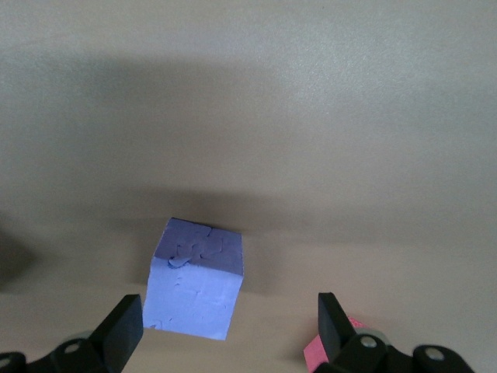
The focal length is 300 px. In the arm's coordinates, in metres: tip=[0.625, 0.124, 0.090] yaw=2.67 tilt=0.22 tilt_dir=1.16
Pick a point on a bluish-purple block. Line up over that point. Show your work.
Bluish-purple block: pixel (196, 277)
Spot straight below the gripper: (234, 222)
Offset right in the image ≈ -0.024 m
Offset up in the image ≈ -0.014 m
Image right, in the arm's axes = (cos(yaw), sin(yaw)) = (cos(2.67), sin(2.67)) = (-0.891, 0.454)
Image up, in the arm's axes = (-sin(yaw), cos(yaw)) = (-0.454, -0.891)
Move = offset right × image right + offset up × image up = -0.024 × (-0.891, 0.454) + (-0.014) × (-0.454, -0.891) = (0.028, 0.002) m
Target = tip + move = (0.625, 0.124) + (0.028, 0.002) = (0.653, 0.126) m
Length of the move = √(0.028² + 0.002²) = 0.028 m
Lined up already (within 0.02 m)? 0.028 ≥ 0.02, so no
